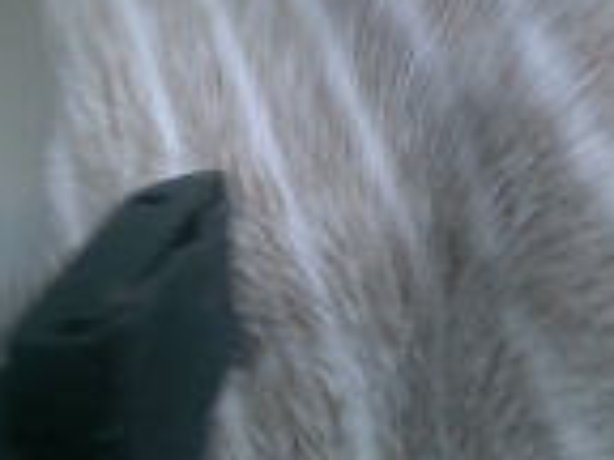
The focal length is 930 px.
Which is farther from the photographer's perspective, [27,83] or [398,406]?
[27,83]

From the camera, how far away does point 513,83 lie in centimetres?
11.7

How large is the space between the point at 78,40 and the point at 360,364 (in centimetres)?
8.6

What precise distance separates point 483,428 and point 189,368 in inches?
1.13

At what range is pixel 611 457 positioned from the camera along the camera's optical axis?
8.2cm

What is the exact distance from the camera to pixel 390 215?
0.11 m

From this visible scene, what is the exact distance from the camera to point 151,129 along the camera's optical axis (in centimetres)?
13.6

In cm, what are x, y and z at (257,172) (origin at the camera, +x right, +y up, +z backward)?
(-0.6, 0.8, -12.4)

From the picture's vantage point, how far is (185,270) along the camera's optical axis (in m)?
0.09

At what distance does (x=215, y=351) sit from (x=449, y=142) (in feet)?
0.14

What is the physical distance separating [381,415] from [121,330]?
3.3 centimetres

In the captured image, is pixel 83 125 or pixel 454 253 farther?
pixel 83 125

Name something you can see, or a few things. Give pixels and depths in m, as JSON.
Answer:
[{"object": "fabric", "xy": [492, 104], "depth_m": 0.117}]

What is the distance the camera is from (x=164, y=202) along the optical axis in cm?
9.6

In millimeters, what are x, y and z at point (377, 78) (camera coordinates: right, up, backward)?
(10, 21, -130)

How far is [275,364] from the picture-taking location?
0.10m

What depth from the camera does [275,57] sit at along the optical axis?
0.14 metres

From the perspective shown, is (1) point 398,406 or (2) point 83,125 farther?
(2) point 83,125
